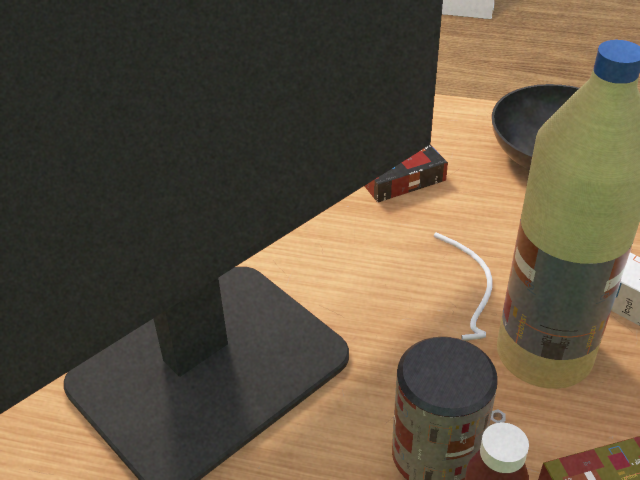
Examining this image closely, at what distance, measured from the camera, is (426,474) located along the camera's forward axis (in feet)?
2.124

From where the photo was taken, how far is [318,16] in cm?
62.0

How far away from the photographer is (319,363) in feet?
2.460

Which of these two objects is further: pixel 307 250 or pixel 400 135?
pixel 307 250

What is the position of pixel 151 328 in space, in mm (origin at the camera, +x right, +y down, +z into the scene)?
(-158, 83, 784)

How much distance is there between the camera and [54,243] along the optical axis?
21.75 inches

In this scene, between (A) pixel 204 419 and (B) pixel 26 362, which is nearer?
(B) pixel 26 362

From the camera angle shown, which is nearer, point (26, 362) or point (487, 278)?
point (26, 362)

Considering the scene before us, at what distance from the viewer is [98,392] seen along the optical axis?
73.1cm

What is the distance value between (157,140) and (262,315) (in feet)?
0.884

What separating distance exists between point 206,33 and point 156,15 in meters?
0.044

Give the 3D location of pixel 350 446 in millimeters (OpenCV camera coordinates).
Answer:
(26, 173, 698)

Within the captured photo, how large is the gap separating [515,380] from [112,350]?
0.366 m

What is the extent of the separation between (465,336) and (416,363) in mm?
167

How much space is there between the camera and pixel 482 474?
21.80 inches

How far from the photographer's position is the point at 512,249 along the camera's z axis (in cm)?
86.7

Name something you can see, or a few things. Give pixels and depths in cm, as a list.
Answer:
- can [441, 408]: 59.2 cm

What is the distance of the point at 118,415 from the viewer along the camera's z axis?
0.713 metres
